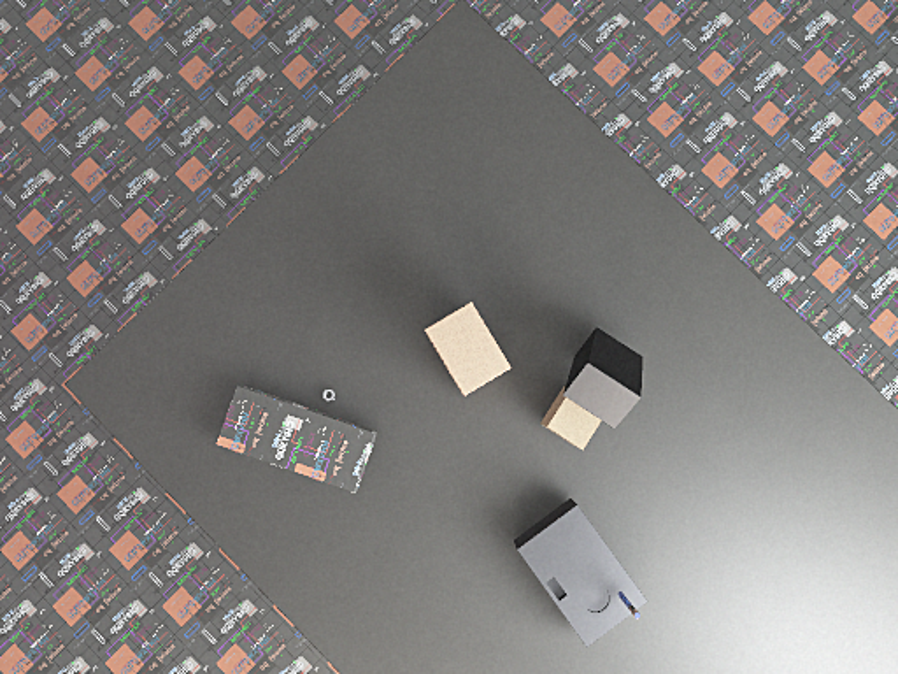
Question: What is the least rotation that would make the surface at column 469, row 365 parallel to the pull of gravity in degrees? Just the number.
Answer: 90

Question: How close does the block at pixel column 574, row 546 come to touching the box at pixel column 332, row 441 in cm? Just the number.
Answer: 20.0

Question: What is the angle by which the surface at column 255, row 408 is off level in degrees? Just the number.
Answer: 0

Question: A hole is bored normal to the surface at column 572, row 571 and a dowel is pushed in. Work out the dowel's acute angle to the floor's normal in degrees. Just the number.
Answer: 0

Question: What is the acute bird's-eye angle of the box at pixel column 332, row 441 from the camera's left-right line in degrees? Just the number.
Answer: 19

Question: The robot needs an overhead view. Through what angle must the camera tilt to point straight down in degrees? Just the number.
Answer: 4

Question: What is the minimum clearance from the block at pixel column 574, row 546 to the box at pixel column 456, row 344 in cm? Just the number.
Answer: 17.5

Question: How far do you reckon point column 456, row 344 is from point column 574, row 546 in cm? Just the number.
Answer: 27.1

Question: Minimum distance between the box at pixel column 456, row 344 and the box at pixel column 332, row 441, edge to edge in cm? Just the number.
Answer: 11.3

